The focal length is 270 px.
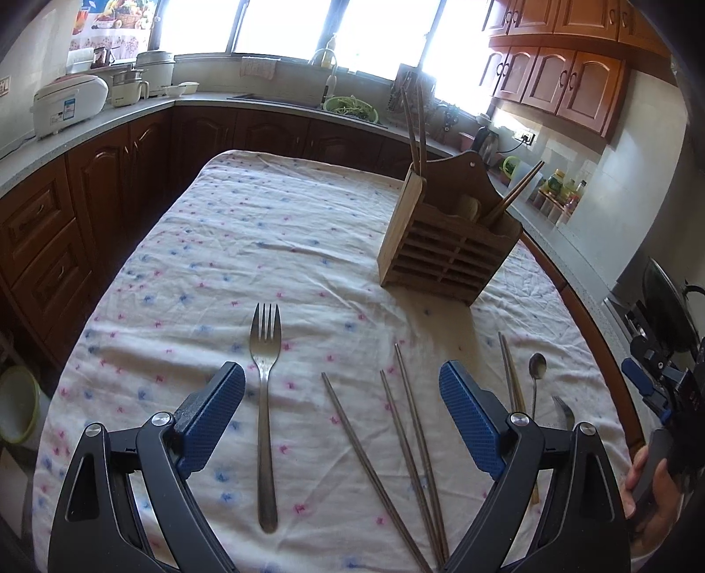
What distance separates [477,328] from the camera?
321 millimetres

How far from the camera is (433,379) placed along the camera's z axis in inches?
9.69

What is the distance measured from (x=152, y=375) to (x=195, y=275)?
12.1 cm

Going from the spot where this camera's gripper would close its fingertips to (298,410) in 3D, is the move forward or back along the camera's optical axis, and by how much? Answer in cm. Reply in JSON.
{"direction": "forward", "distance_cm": 6.2}

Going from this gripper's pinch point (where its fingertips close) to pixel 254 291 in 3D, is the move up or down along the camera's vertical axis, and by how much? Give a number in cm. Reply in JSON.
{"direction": "up", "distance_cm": 3.3}

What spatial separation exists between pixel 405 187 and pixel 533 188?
1011 millimetres

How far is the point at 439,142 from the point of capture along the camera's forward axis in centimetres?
141.8

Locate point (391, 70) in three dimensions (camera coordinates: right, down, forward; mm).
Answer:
(354, -1464, 1361)

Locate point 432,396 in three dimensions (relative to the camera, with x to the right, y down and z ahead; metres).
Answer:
(0.088, 0.101, 0.231)

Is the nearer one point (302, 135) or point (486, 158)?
point (302, 135)

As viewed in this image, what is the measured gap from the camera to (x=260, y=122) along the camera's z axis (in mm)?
1043

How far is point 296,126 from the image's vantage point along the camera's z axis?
107.2 centimetres

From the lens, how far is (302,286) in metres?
0.290

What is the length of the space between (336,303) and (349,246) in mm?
116

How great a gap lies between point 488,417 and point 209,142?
1.429m

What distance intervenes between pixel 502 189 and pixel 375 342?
3.354 feet

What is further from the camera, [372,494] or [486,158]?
[486,158]

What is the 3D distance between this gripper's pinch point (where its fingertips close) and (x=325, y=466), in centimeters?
9.8

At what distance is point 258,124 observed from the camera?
104.7 centimetres

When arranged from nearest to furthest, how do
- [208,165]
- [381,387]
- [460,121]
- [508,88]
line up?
1. [381,387]
2. [208,165]
3. [508,88]
4. [460,121]

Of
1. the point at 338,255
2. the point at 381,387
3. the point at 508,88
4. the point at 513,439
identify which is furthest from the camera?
the point at 508,88

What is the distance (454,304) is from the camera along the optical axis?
34.3 centimetres

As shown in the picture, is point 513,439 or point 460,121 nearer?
point 513,439

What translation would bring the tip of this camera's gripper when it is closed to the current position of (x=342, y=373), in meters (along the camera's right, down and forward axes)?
(0.003, 0.038, 0.096)

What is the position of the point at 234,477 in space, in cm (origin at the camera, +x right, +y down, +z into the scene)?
(-7.0, 12.6, 14.0)

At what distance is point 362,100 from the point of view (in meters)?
1.406

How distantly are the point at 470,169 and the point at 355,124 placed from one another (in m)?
0.996
